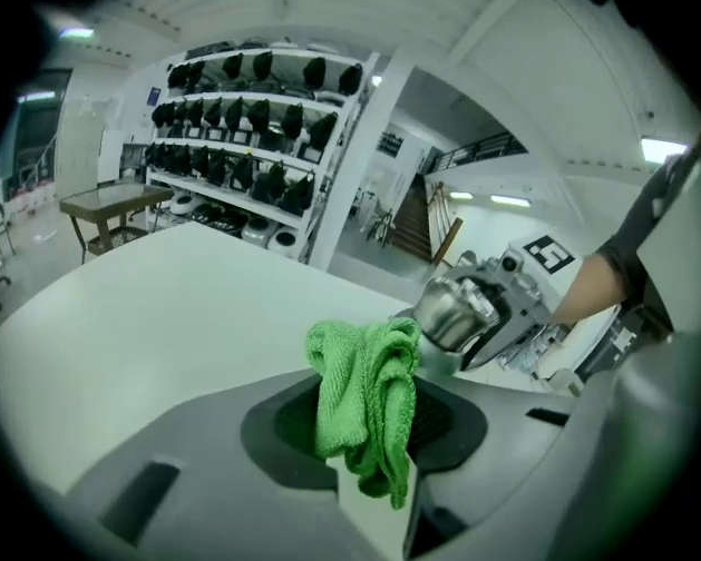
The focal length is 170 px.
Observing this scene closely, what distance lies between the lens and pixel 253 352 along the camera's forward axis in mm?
160

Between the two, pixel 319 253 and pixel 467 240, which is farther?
pixel 467 240

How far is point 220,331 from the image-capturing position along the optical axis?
16.0cm

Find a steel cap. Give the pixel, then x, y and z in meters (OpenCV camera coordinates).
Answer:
(455,312), at (0.072, 0.022, 0.104)

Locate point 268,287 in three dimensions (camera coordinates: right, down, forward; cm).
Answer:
(-12.9, 1.1, 25.0)

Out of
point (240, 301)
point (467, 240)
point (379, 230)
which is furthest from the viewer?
point (467, 240)

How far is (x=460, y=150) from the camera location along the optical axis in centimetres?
421.1

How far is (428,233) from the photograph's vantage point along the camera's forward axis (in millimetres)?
4486

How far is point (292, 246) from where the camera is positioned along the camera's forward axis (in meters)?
1.391

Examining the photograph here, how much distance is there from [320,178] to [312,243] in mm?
793

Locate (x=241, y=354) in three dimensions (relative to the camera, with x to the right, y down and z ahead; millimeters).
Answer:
(-114, 77, 151)

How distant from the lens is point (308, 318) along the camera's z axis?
23.1 centimetres

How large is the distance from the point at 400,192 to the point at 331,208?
2.360 m

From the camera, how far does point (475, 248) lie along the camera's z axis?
12.857 feet

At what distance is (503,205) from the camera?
10.685 ft

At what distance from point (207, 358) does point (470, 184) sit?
231.38 inches

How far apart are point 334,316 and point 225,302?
0.155 meters

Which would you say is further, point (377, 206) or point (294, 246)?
point (377, 206)

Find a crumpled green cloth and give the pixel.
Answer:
[366,386]

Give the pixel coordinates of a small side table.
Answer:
(105, 202)
